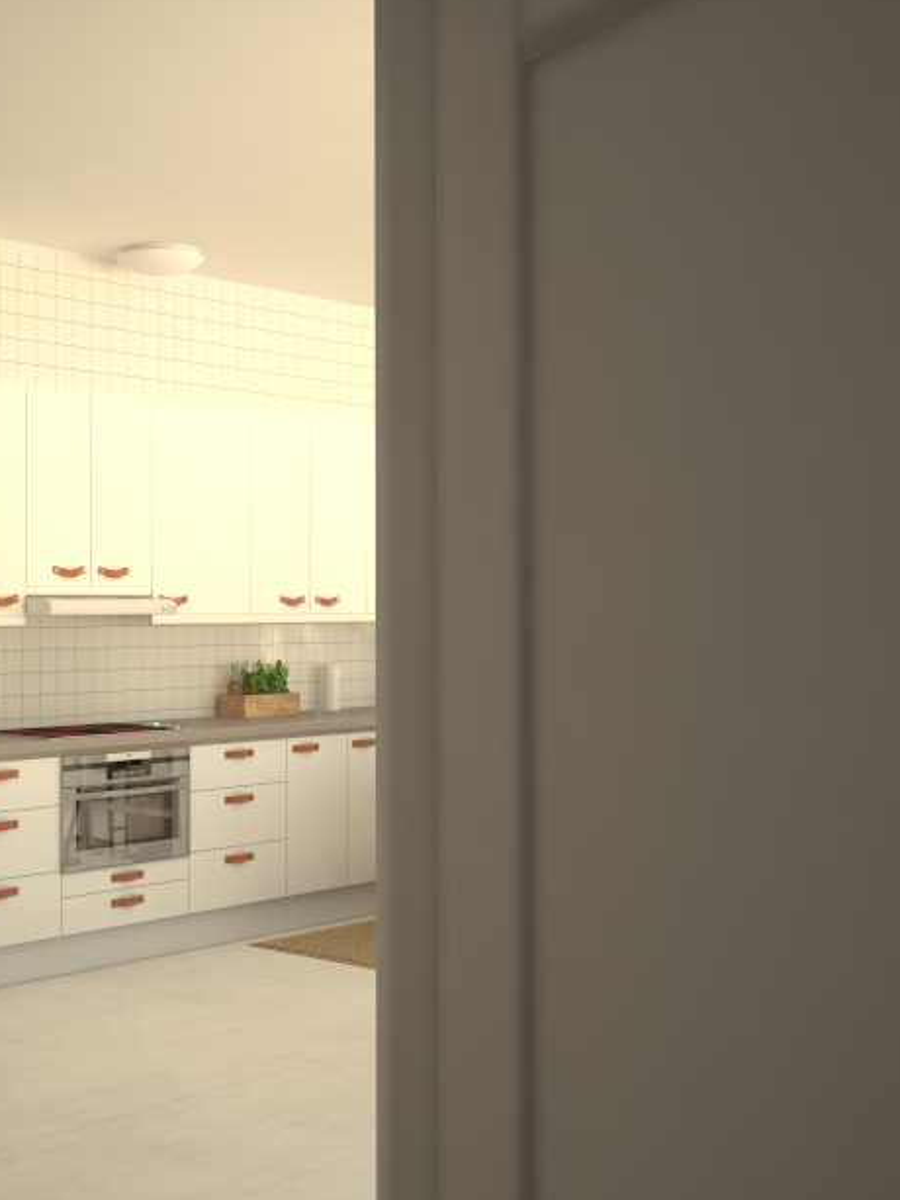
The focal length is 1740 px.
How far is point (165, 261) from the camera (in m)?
7.025
